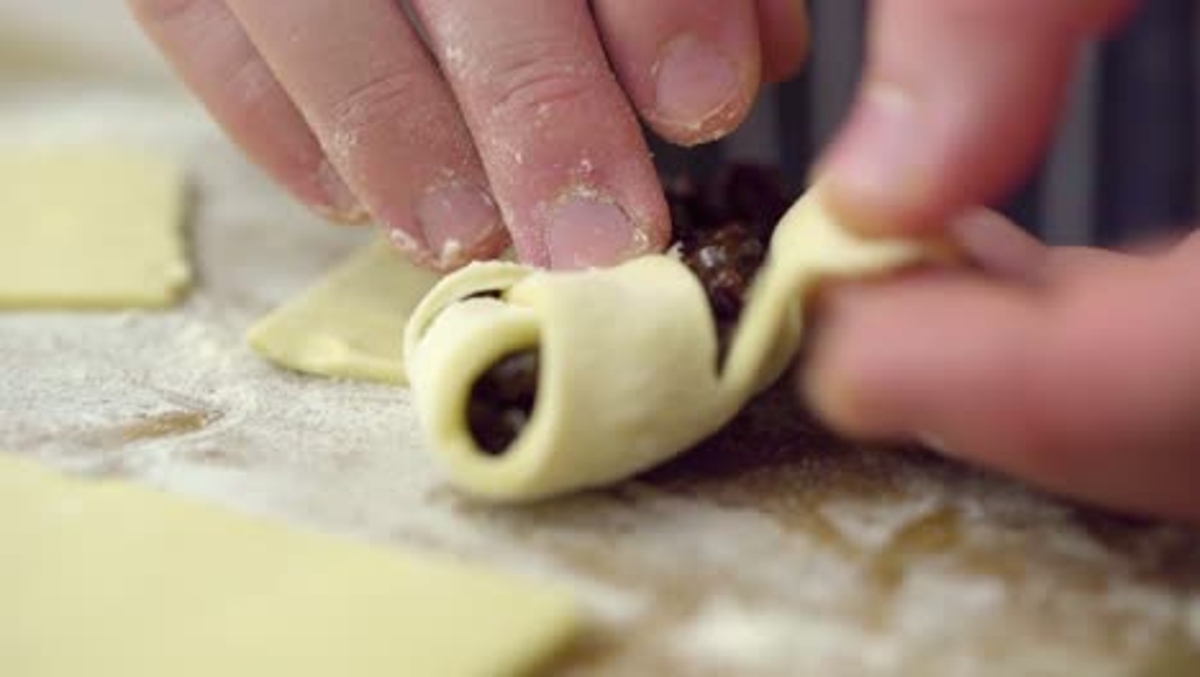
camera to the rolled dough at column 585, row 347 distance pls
approx. 11 in
